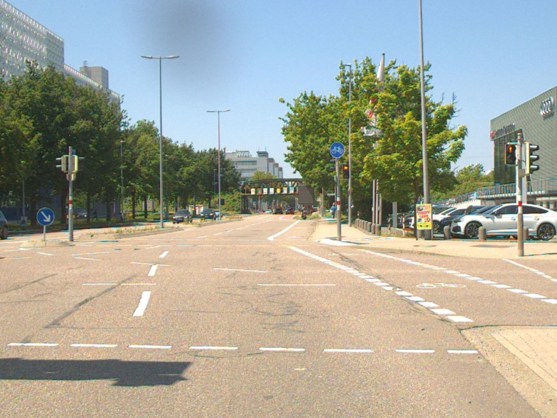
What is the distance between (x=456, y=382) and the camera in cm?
690

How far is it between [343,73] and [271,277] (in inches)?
1982

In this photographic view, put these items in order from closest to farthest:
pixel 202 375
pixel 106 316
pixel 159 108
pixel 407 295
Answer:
1. pixel 202 375
2. pixel 106 316
3. pixel 407 295
4. pixel 159 108

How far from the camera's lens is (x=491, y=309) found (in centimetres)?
1130

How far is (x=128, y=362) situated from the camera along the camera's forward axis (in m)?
7.83

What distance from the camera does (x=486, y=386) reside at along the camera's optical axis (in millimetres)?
6841

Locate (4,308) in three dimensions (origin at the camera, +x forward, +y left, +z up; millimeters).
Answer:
(11760, 3776, -1311)

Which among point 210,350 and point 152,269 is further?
point 152,269

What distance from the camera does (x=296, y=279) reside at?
15.8 m

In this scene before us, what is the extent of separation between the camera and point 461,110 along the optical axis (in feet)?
107

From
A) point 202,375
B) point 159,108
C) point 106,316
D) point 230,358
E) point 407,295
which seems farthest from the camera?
point 159,108

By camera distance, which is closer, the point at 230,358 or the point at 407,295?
the point at 230,358

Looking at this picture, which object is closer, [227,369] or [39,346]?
[227,369]

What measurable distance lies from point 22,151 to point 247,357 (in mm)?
65635

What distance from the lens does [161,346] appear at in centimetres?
860

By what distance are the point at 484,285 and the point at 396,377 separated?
7.54 metres

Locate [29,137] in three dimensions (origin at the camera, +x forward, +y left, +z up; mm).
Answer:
(78209, 22961, 6278)

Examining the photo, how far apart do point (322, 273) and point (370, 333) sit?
24.5 feet

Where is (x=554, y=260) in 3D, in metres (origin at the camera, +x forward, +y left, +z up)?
(20.45, -6.94, -1.23)

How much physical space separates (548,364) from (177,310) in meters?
5.47

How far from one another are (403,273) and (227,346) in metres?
8.54

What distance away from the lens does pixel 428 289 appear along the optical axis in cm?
1369

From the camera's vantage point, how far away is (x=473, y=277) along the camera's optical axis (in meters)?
15.8
